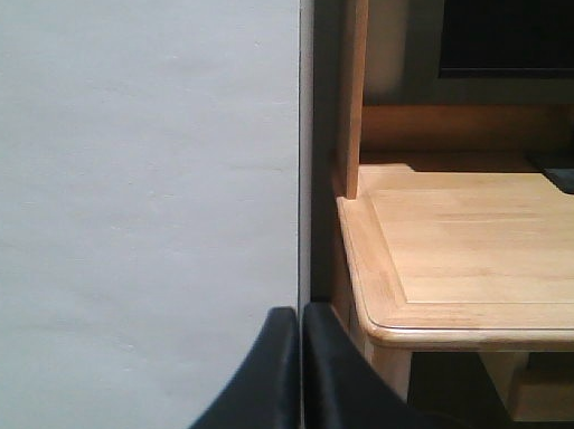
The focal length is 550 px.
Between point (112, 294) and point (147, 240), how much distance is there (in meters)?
0.11

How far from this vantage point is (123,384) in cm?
93.0

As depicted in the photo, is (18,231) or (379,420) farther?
(18,231)

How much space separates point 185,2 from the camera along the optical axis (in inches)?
26.13

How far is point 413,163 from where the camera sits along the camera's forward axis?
87.3cm

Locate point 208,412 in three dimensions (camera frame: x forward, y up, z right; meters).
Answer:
(0.086, -0.030, -0.012)

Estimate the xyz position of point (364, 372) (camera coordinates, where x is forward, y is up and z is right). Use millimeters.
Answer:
(89, -25, 12)

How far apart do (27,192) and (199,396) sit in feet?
1.24

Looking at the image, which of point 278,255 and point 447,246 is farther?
point 278,255

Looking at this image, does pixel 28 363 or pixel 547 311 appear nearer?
pixel 547 311

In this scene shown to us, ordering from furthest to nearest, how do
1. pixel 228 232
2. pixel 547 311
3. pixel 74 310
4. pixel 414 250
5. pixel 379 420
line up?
pixel 74 310, pixel 228 232, pixel 414 250, pixel 547 311, pixel 379 420

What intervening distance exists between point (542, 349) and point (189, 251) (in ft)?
1.43

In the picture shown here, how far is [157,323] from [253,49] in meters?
0.39

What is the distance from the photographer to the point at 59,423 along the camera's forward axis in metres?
0.97

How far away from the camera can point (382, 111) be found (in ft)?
3.02

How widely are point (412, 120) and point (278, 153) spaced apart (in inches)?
11.95

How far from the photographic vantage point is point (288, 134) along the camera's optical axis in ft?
2.39

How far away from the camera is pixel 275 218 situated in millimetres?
754

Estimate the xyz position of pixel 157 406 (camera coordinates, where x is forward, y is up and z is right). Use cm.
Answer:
(78.5, -26.8, -18.1)

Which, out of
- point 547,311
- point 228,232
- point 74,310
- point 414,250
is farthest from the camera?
point 74,310

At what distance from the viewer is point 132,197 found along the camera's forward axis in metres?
0.79

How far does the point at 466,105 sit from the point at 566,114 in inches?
6.57

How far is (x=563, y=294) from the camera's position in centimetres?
53.7
